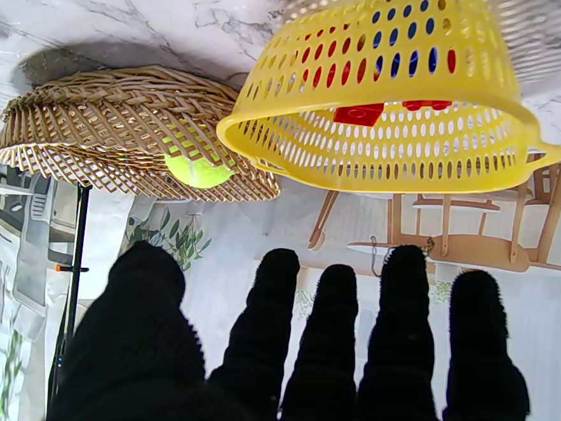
Give me the depth of the spot at (18,136). -> Depth: 30 cm.
Estimate the distance that separates the spot at (239,241) and the spot at (417,112). -> approx 66 cm
The spot at (164,119): more than 13 cm from the lens or not? Answer yes or no. -> yes
How far does the spot at (388,65) lie from the point of view of this shot? -> Estimated at 14 cm.
what is distance between the spot at (164,119) and the spot at (18,136) -> I get 13 cm.
